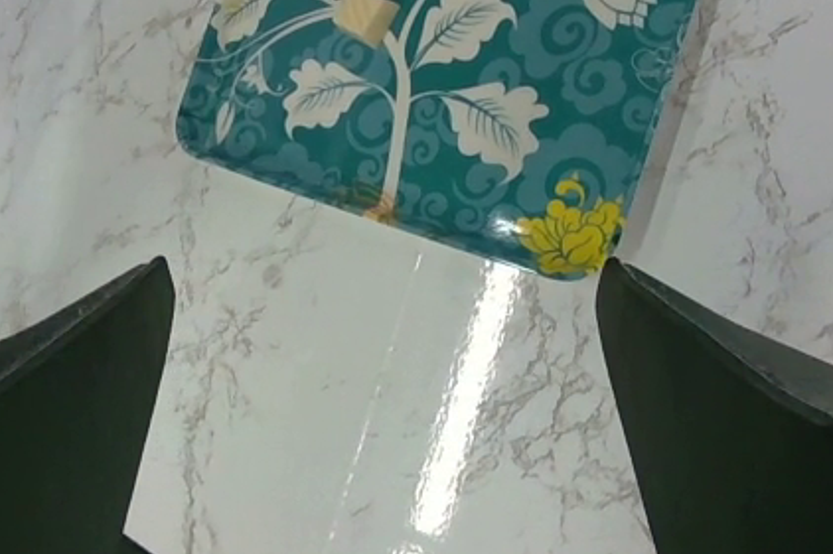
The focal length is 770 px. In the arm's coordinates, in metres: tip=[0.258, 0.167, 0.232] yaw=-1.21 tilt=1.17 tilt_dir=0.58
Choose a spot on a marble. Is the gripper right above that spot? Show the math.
Marble: pixel (387, 450)
Where the gripper would land: (609, 333)
Error right in the picture ~ -0.111 m
Error up in the picture ~ -0.053 m
Picture right, in the arm's axes = (cos(yaw), sin(yaw)) = (cos(-1.21), sin(-1.21)) = (0.353, -0.936)
Picture up, in the arm's axes = (-sin(yaw), cos(yaw)) = (0.936, 0.353)
Move = error right * picture right + error up * picture up = -0.111 * (0.353, -0.936) + (-0.053) * (0.936, 0.353) = (-0.089, 0.085) m
Goal = tip + move = (0.258, 0.167) + (-0.089, 0.085) = (0.169, 0.252) m
Length of the move = sqrt((-0.089)**2 + 0.085**2) = 0.123 m
Lined up (within 0.02 m)? 0.123 >= 0.02, so no
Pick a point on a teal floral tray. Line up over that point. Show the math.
Teal floral tray: pixel (494, 133)
Where the gripper would land: (609, 333)
Error right in the picture ~ -0.048 m
Error up in the picture ~ 0.097 m
Picture right, in the arm's axes = (cos(yaw), sin(yaw)) = (cos(-1.21), sin(-1.21)) = (0.353, -0.936)
Picture up, in the arm's axes = (-sin(yaw), cos(yaw)) = (0.936, 0.353)
Move = error right * picture right + error up * picture up = -0.048 * (0.353, -0.936) + 0.097 * (0.936, 0.353) = (0.074, 0.079) m
Goal = tip + move = (0.258, 0.167) + (0.074, 0.079) = (0.332, 0.246) m
Length of the move = sqrt(0.074**2 + 0.079**2) = 0.108 m
Already lined up (within 0.02 m)? 0.108 >= 0.02, so no
